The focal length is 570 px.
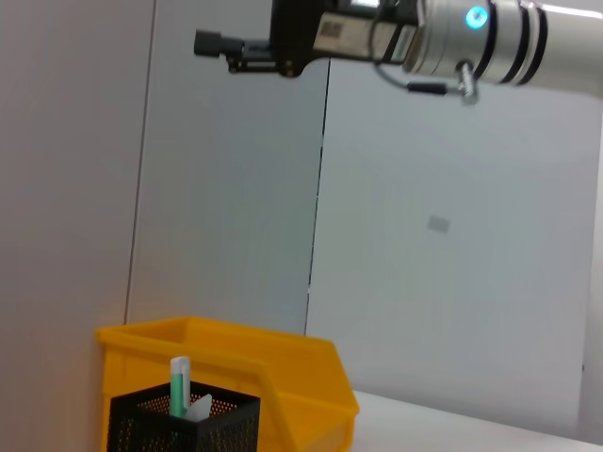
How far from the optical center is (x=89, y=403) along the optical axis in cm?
54.2

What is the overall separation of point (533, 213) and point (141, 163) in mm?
534

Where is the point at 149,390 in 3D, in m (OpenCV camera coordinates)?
(-0.100, 0.111, 0.397)

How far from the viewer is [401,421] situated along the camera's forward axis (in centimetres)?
73.4

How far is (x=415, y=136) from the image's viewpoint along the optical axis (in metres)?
0.86

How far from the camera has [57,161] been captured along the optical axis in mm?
491

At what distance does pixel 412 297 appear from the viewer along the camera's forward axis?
85.7 cm

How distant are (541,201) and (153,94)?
536 millimetres

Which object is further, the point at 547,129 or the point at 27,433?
the point at 547,129

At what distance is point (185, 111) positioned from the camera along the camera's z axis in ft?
2.05

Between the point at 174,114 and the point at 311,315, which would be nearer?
the point at 174,114

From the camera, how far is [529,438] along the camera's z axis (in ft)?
2.34

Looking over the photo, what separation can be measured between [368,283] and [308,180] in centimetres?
18.6

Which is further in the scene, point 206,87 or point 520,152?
point 520,152

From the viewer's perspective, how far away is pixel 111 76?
534 mm

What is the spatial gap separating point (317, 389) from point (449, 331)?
32.9 centimetres

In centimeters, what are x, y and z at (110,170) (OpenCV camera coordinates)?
(-17.3, -5.4, 54.2)
